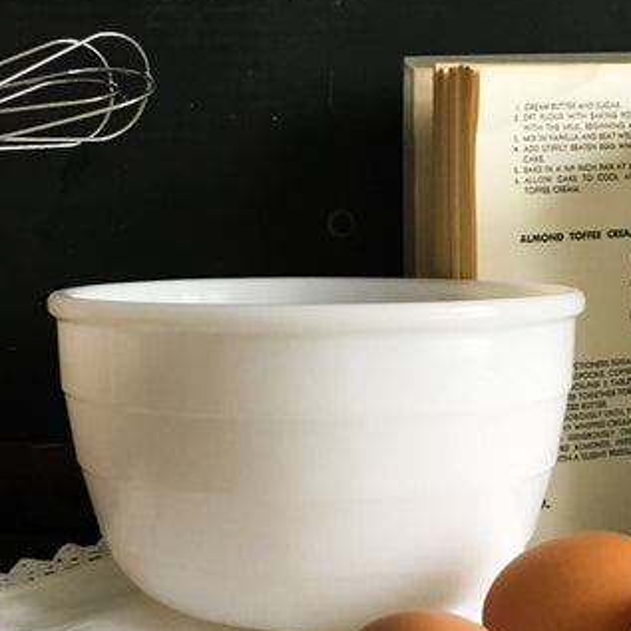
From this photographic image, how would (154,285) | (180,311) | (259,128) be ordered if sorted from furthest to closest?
1. (259,128)
2. (154,285)
3. (180,311)

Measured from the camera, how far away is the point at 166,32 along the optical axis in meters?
0.87

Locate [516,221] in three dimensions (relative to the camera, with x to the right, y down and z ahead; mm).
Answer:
(110, -51, 764)

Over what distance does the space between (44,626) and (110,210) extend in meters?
0.30

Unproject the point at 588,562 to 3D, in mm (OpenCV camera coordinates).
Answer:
(110, 100, 572)

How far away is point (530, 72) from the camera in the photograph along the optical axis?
76 cm

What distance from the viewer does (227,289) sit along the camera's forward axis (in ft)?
2.54

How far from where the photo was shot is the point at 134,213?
2.89 ft

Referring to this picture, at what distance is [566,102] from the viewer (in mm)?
766

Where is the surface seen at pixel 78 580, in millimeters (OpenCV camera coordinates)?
(-124, 138, 728)

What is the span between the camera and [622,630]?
0.56m

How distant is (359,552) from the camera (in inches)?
23.8

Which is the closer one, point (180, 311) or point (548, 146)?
point (180, 311)

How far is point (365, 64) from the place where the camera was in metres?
0.88

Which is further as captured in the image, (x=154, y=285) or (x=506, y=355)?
(x=154, y=285)

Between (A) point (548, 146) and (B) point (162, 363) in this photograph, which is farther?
(A) point (548, 146)

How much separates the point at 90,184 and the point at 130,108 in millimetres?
54

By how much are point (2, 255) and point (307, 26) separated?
0.79 feet

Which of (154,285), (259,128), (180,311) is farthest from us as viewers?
(259,128)

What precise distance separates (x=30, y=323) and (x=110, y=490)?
0.27 metres

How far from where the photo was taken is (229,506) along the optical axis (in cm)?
60

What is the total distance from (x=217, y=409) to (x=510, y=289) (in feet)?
0.61

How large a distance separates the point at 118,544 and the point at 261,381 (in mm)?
124
